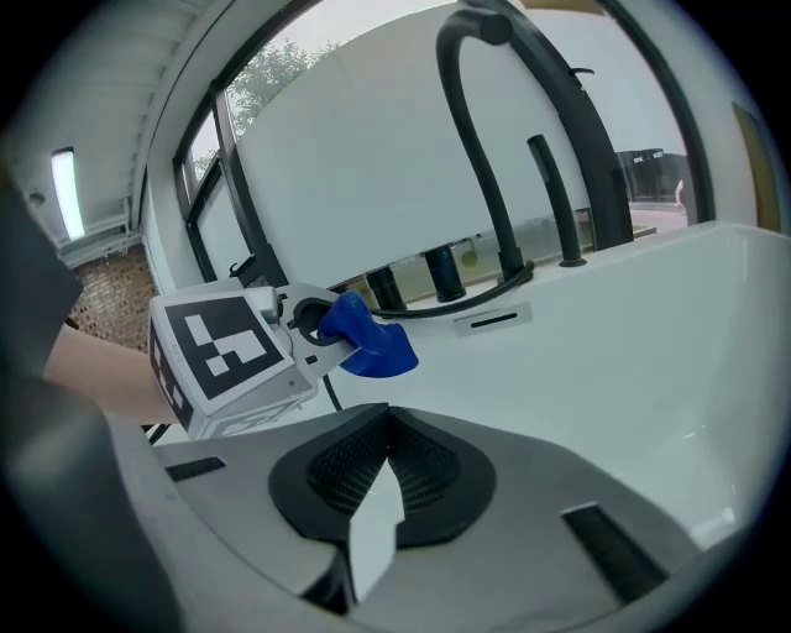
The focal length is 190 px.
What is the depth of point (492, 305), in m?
0.243
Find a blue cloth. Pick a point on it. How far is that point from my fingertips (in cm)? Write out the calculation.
Where the fingertips would meet: at (382, 402), depth ≈ 10.7 cm
Blue cloth: at (368, 340), depth ≈ 18.1 cm
Ahead = object depth − fingertip depth = 18.1 − 10.7 = 7.4 cm
Right of the fingertips ≈ -1.8 cm
Down from the fingertips ≈ -2.8 cm
Straight-line distance = √(ahead² + right² + down²) = √(7.4² + (-1.8)² + (-2.8)²) = 8.1 cm
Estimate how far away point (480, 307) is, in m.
0.249
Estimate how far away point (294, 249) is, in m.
0.904
